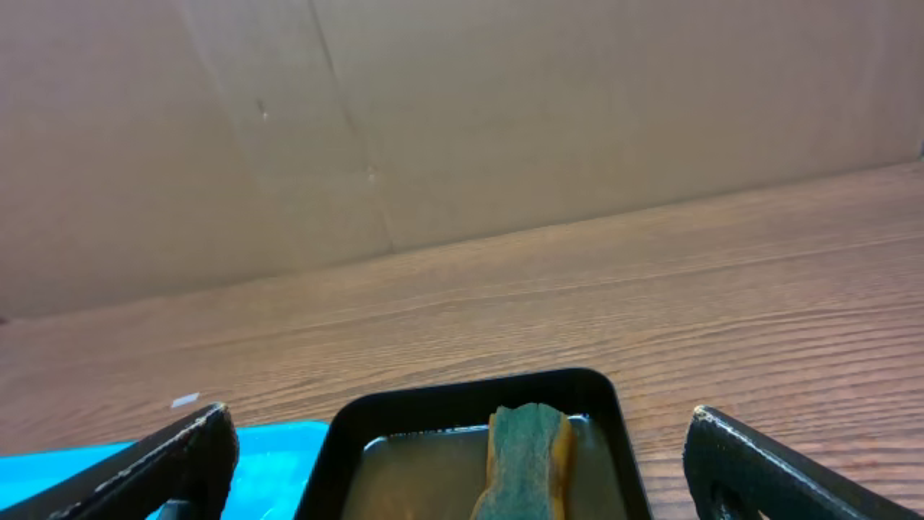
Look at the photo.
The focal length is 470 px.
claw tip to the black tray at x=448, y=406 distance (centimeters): 24.2
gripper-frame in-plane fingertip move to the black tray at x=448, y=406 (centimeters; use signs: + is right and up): -0.8, -15.9
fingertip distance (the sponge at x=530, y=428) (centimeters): 20.6
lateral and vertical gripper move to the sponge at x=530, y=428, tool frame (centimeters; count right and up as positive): 4.3, -14.1
